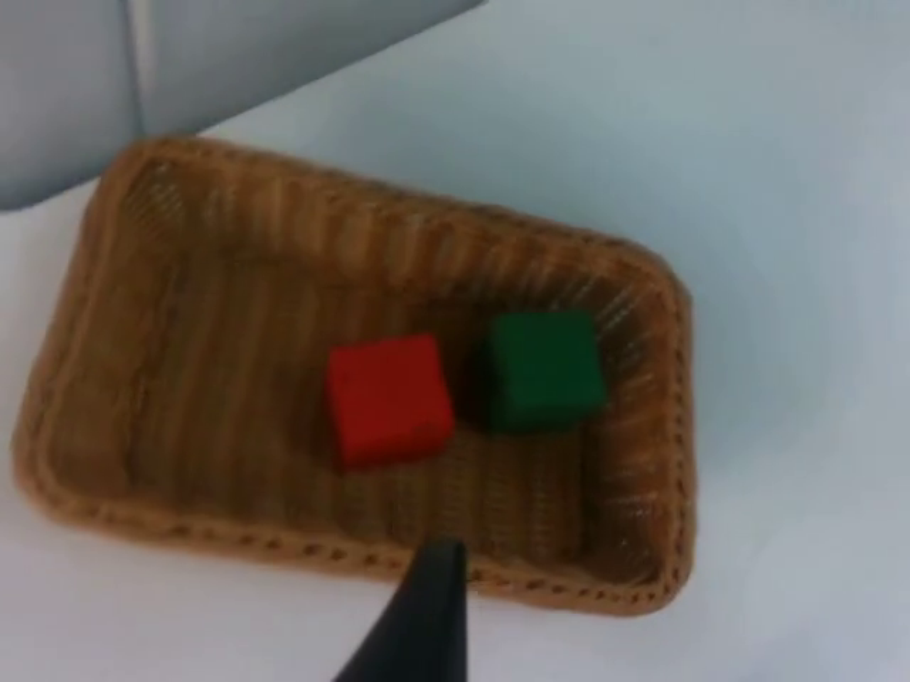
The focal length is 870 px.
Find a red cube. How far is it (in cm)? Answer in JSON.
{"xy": [390, 404], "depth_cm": 39.0}
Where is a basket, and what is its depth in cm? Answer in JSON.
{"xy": [225, 263], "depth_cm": 45.0}
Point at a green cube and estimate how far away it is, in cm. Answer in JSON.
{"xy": [542, 358], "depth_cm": 41.9}
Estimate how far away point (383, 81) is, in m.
0.542
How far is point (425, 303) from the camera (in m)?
0.473
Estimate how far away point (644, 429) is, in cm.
43.7
